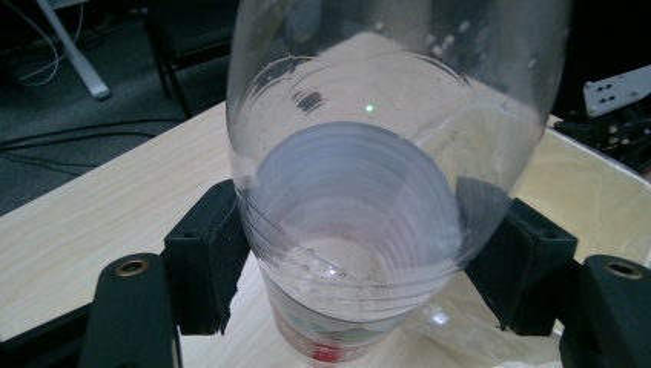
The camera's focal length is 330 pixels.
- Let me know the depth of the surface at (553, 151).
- The z-distance from the camera to the surface at (553, 151) is 28.3 centimetres.
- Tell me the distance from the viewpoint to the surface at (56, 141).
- Along the camera's viewing axis, the surface at (56, 141) is 131.0 centimetres out.
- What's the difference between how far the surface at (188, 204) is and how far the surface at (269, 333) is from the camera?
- Relative to the surface at (269, 333), the surface at (188, 204) is further back by 8.7 centimetres.
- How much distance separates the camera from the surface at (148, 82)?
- From the lens, the surface at (148, 82) is about 154.6 centimetres away.
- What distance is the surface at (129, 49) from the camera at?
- From the viewpoint of this photo, the surface at (129, 49) is 171.3 centimetres away.
